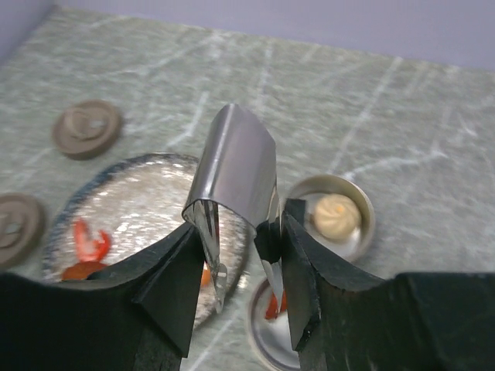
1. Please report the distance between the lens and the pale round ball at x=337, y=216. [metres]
0.37m
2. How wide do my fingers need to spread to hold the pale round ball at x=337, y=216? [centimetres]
6cm
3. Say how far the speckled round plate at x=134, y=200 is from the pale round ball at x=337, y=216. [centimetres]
29cm
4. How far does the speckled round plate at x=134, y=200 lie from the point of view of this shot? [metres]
0.44m
